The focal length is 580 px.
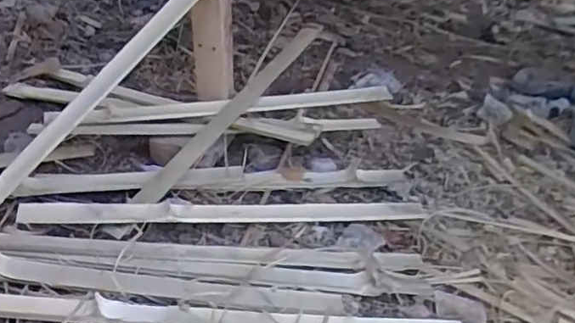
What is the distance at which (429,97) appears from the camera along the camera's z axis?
1.100 m

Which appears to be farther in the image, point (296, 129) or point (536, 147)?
point (536, 147)

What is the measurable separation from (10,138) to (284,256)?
16.74 inches

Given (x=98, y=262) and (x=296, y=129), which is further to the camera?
(x=296, y=129)

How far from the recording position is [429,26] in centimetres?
137.1

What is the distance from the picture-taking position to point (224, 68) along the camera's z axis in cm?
83.9

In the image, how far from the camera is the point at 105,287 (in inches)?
23.04

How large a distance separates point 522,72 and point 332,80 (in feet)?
1.266

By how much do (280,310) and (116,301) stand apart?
0.170 metres

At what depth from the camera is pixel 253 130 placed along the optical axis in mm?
798

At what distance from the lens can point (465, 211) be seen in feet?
2.646

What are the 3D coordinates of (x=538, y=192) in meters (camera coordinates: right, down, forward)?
(0.346, 0.047, 0.887)

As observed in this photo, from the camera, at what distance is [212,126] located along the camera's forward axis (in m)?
0.806

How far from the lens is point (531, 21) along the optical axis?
4.903 ft

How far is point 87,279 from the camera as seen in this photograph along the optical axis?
592 mm

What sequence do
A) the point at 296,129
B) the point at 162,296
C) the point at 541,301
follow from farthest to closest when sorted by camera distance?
the point at 296,129 > the point at 541,301 > the point at 162,296

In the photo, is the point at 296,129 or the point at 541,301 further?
the point at 296,129

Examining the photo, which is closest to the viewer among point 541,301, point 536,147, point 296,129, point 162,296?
point 162,296

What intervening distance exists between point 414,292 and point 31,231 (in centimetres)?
43.5

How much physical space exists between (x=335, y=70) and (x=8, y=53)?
582 mm

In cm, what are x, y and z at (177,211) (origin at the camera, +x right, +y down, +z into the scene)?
(-13.2, 6.0, 68.1)

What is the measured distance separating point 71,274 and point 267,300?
0.212 meters

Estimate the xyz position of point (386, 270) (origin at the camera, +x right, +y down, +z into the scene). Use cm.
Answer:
(10.6, 12.1, 66.6)
